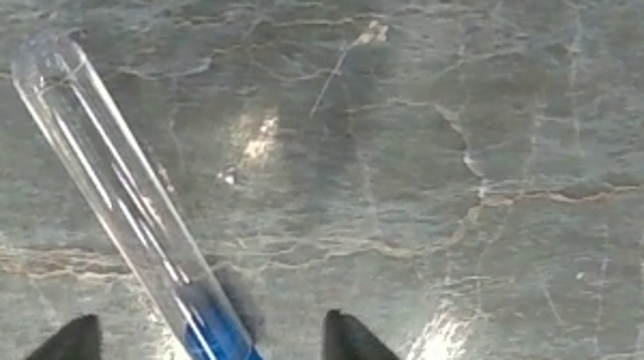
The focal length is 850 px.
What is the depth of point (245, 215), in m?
0.161
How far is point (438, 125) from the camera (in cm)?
15.1
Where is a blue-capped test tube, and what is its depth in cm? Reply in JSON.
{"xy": [74, 112], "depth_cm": 14.7}
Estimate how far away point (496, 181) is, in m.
0.158
